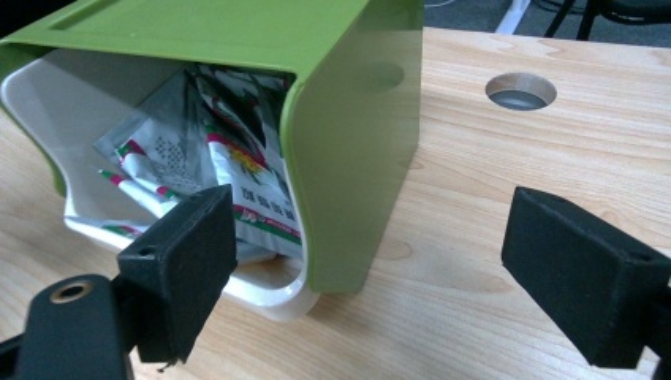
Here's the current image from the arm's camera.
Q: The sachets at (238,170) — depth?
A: Close to 0.164 m.
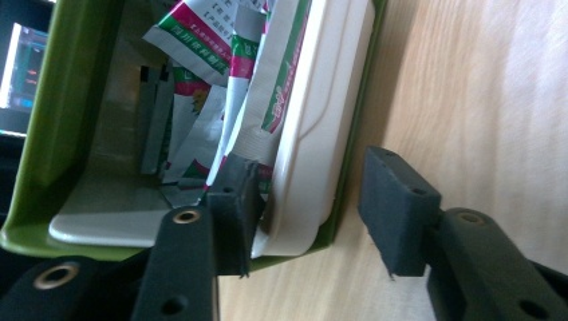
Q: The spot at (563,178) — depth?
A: Close to 0.082 m.
